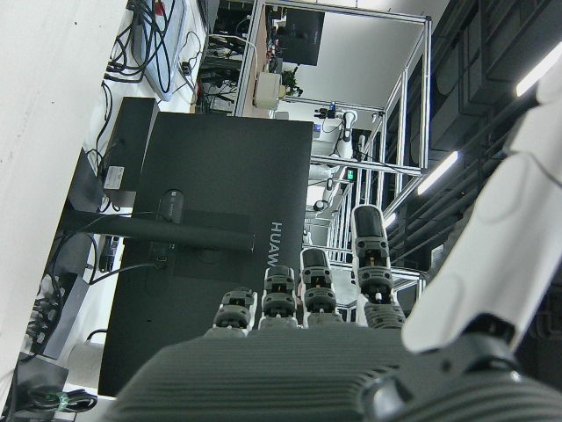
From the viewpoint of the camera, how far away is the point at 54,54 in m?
0.492

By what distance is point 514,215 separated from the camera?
7.4 cm

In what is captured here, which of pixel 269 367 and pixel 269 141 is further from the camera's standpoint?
pixel 269 141

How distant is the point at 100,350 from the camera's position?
800mm

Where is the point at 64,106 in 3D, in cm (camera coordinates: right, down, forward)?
(-28.3, -13.9, 52.7)

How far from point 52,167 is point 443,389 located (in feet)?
1.830

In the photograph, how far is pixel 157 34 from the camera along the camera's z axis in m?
0.905

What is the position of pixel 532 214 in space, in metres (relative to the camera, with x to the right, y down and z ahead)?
(0.045, 0.000, 0.072)

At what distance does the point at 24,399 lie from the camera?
1.890 feet

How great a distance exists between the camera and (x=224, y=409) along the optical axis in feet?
0.271

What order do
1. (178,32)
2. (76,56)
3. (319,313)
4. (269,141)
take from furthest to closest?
(178,32)
(269,141)
(76,56)
(319,313)

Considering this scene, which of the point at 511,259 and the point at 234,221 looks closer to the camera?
the point at 511,259

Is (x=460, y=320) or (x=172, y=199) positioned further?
(x=172, y=199)

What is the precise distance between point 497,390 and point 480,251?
0.080ft

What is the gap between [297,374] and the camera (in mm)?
87

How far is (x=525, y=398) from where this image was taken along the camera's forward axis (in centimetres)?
6.4

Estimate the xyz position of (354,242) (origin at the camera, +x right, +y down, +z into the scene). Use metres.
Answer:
(0.039, 0.015, 0.220)

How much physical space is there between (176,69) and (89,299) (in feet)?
2.077

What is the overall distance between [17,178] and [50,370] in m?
0.364

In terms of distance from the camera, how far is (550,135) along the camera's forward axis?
0.075m

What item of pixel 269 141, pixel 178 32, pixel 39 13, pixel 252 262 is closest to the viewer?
pixel 39 13

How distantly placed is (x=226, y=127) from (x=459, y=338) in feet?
2.506
